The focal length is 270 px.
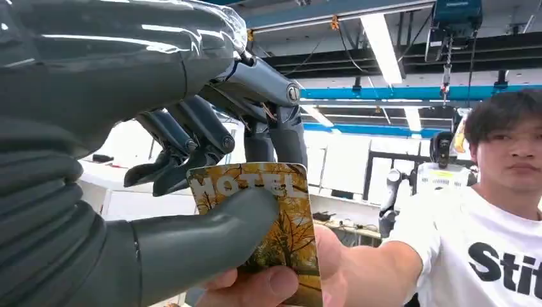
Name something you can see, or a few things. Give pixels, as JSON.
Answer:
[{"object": "hotel card", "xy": [281, 224]}]

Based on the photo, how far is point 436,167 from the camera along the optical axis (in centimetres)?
159.3

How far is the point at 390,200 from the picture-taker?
1.743m
